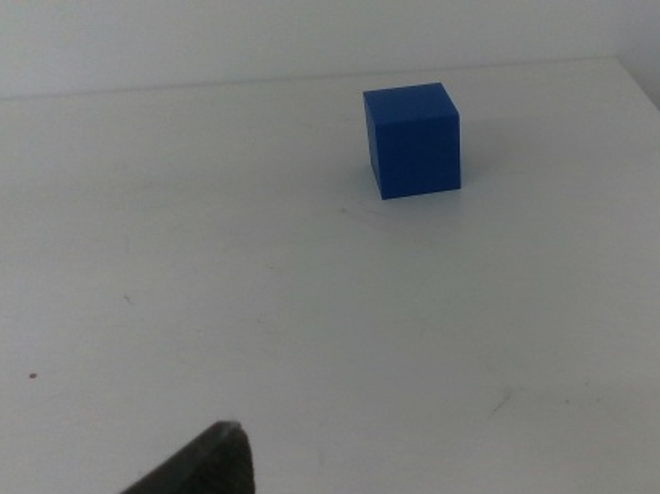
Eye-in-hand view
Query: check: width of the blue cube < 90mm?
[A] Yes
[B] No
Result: [A] Yes
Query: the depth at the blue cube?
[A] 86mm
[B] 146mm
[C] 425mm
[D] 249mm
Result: [C] 425mm
